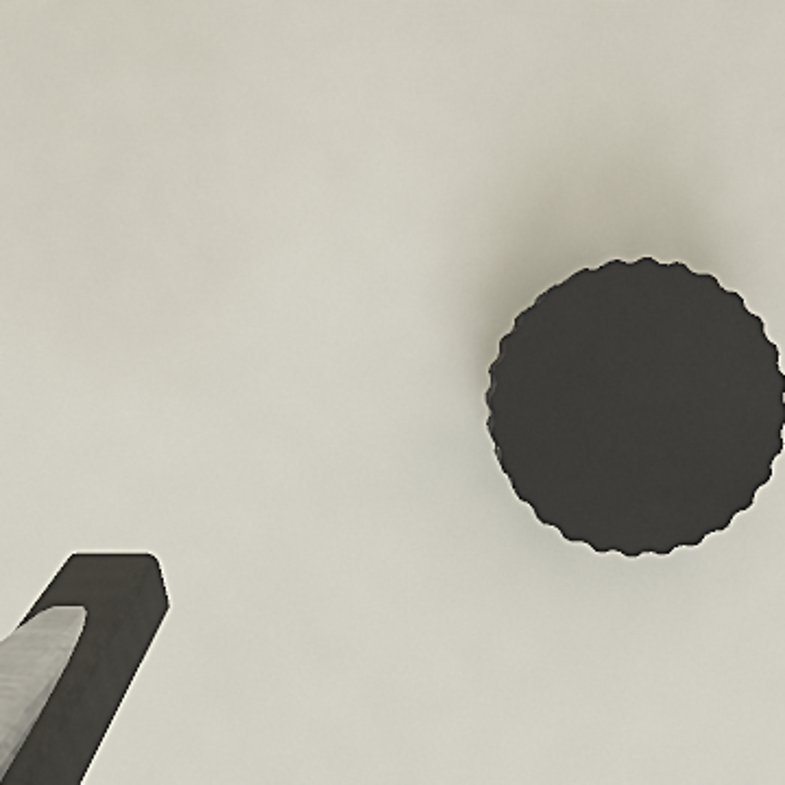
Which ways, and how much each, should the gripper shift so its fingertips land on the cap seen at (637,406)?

right 0.4 in, up 0.4 in and forward 0.8 in

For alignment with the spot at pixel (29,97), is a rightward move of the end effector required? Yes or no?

no

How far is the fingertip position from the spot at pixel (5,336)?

roughly 3.1 in

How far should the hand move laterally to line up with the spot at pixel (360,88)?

left 0.9 in

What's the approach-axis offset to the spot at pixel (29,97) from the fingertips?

roughly 1.8 in

